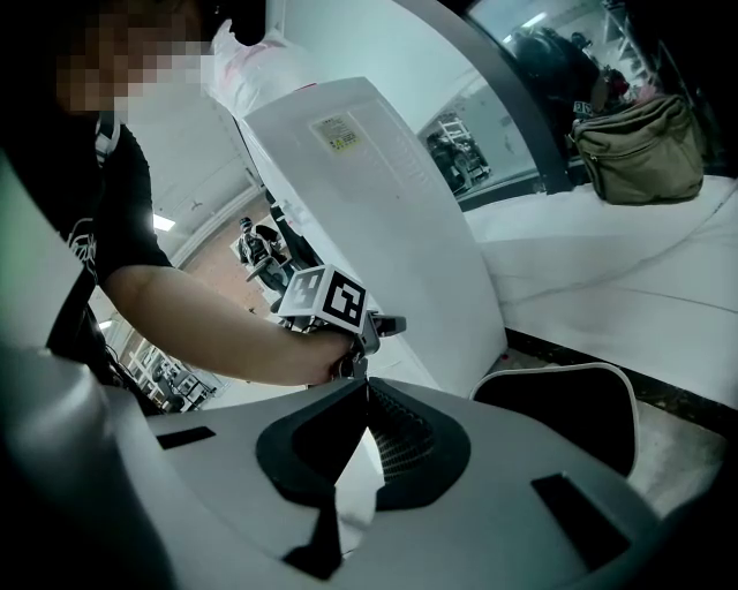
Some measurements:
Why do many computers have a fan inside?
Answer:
The fan moves air past hot parts such as the processor to keep them from overheating.
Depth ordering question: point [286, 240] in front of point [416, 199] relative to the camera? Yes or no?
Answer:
no
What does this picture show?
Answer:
A wide-angle view from a gripper shows a person in a dark top reaching across near a black-and-white marker cube, with a large white appliance behind and an olive-green bag on a pale ledge to the right.
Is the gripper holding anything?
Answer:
No object can be clearly seen between the gripper's fingers.
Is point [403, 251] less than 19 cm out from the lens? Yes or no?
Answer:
no
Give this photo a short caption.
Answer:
Gripper view beside a tall white appliance
